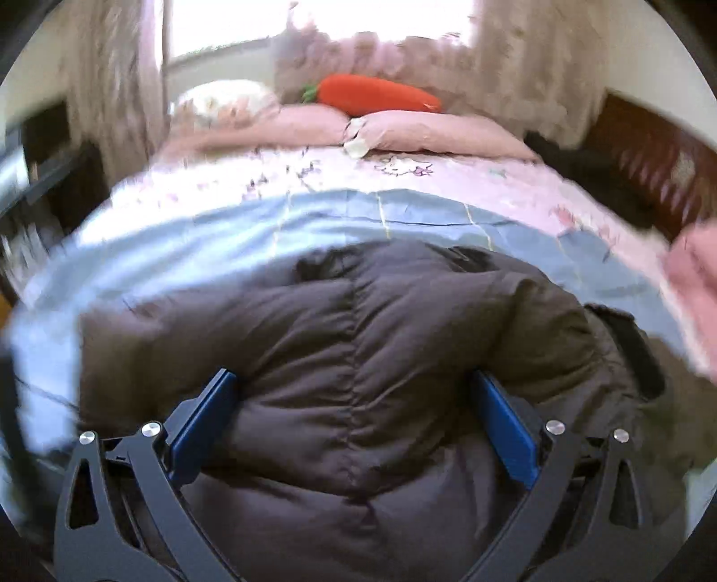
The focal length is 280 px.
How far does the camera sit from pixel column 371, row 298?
4.9 inches

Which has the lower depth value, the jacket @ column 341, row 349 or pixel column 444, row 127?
The jacket @ column 341, row 349

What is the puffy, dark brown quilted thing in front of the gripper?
It looks like a padded jacket.

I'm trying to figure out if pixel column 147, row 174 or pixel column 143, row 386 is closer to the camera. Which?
Pixel column 143, row 386

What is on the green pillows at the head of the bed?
The pillows there are pink, not green.

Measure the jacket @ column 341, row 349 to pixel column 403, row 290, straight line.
1.5 inches

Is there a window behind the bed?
Yes, there is a bright window behind the bed.

